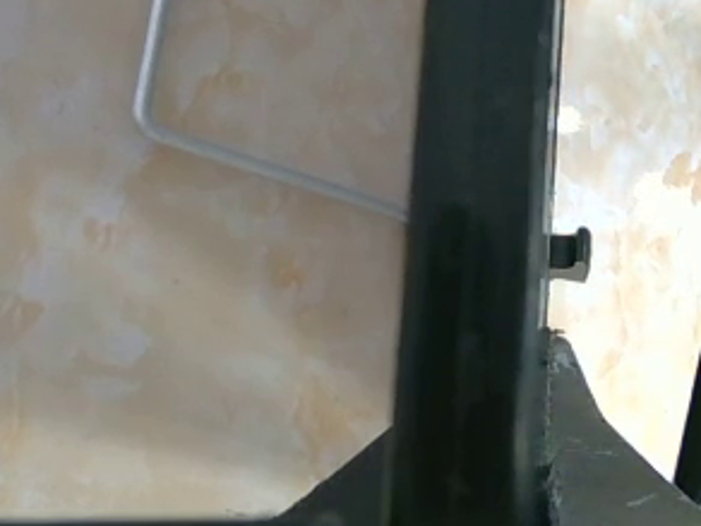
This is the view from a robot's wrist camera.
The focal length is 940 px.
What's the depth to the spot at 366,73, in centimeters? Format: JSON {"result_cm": 32.0}
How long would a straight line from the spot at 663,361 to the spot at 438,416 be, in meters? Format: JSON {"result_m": 0.362}
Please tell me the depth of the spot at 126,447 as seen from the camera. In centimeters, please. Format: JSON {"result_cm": 26.4}
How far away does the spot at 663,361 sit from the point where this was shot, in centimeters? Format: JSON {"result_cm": 39.8}
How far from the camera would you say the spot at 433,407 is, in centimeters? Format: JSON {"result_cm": 6.3}
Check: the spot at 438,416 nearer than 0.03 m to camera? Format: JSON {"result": false}
